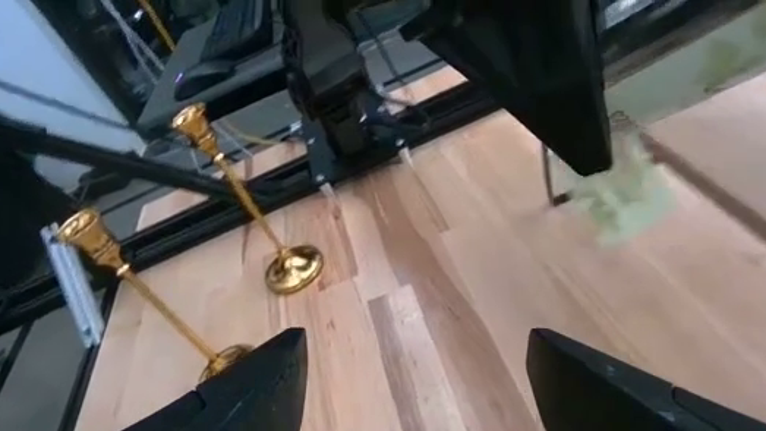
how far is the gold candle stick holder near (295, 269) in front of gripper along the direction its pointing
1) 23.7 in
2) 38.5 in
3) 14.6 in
3)
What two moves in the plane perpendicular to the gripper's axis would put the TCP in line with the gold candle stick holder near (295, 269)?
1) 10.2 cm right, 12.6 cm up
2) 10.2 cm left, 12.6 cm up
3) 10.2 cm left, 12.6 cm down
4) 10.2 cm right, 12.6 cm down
3)
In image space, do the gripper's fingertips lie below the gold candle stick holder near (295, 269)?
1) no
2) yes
2)
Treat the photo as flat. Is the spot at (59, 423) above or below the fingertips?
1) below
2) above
1)
